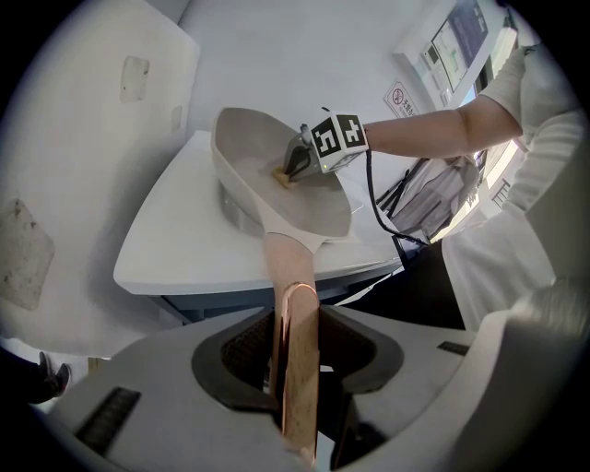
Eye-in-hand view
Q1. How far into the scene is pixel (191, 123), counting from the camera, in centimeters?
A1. 27.3 cm

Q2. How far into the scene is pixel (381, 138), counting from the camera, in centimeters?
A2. 20.0 cm

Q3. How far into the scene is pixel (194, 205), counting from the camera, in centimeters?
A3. 14.6 cm

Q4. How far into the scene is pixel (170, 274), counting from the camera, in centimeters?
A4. 9.3 cm

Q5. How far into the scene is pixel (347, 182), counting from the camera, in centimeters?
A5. 58.3 cm

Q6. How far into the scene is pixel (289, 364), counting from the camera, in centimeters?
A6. 6.8 cm

